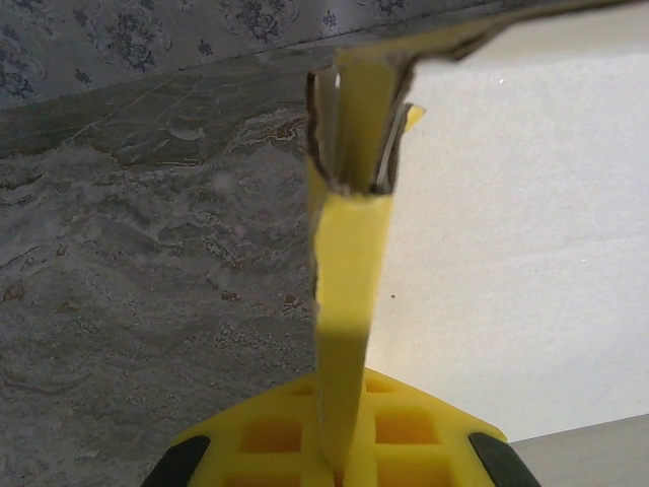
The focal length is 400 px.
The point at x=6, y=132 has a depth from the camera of 14 in.
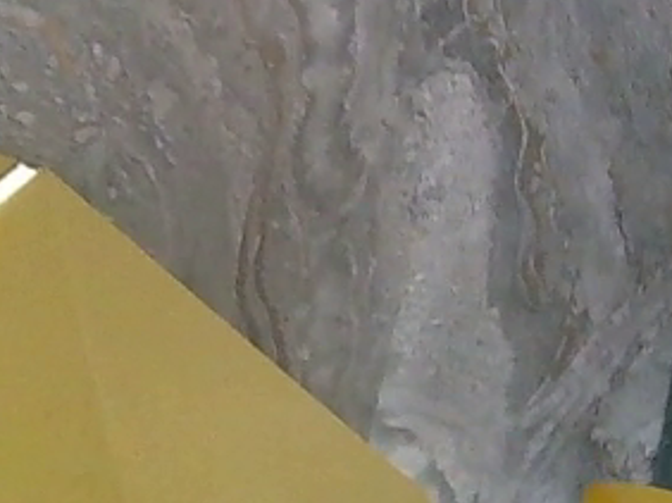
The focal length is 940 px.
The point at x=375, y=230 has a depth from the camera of 12 in.
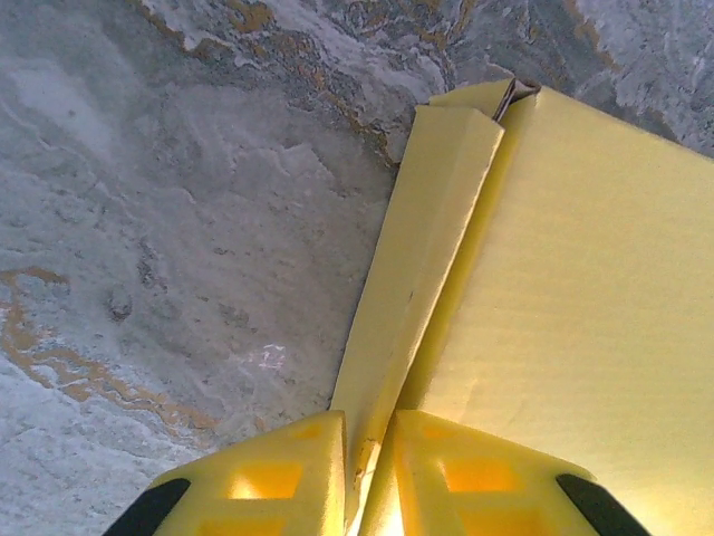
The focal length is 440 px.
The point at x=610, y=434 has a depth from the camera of 5 in.
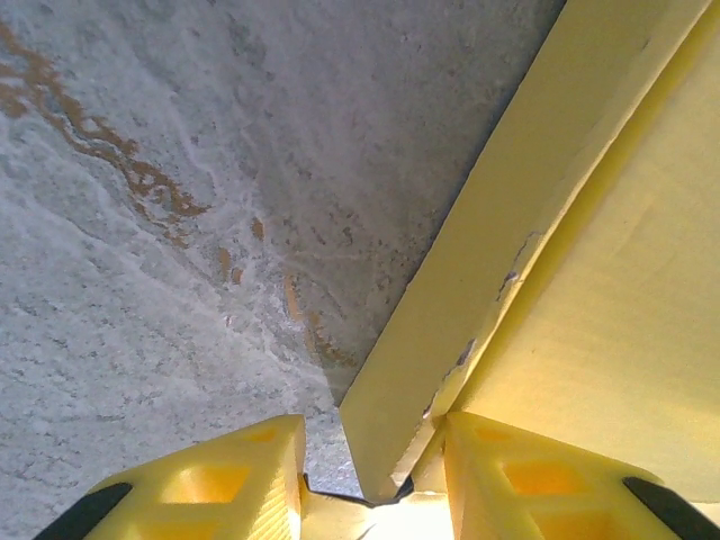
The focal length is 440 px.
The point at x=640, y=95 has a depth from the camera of 3 in.
